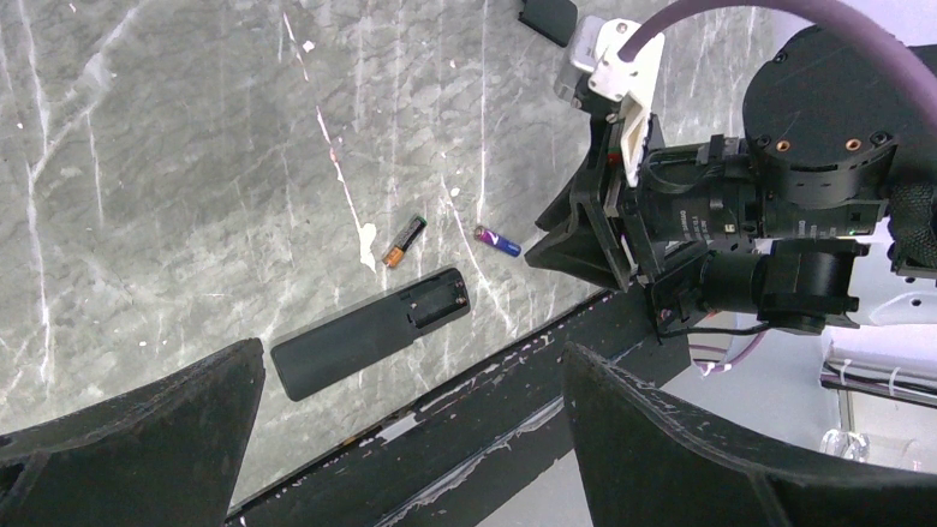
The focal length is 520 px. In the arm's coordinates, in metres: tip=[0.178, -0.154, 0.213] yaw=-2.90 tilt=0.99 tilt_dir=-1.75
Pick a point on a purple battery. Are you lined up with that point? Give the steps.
Purple battery: at (483, 233)
Spot straight below the gripper: (247, 311)
Gap right in the picture ≈ 0.178 m
Gap up in the picture ≈ 0.058 m
Picture right, in the arm's axes = (cos(yaw), sin(yaw)) = (cos(-2.90), sin(-2.90)) = (-0.971, -0.239)
Picture up, in the arm's axes = (-sin(yaw), cos(yaw)) = (0.239, -0.971)
Move = gap right × picture right + gap up × picture up = 0.178 × (-0.971, -0.239) + 0.058 × (0.239, -0.971) = (-0.159, -0.099) m
New position = tip + move = (0.178, -0.154) + (-0.159, -0.099) = (0.019, -0.253) m
Distance to move = √((-0.159)² + (-0.099)²) = 0.187 m
Lined up (within 0.02 m)? 0.187 ≥ 0.02, so no
